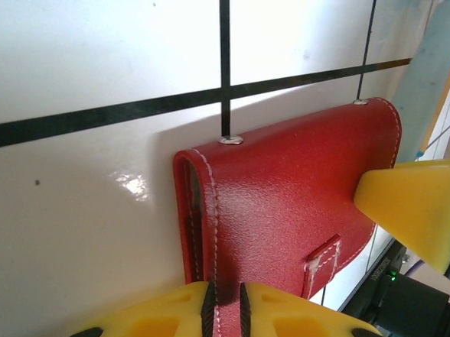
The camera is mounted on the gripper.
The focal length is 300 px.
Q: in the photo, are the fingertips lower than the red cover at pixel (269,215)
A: yes
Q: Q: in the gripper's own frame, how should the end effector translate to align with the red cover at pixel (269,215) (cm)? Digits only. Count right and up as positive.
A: (1.2, 2.3)
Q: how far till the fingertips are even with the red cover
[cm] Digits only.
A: 0.9
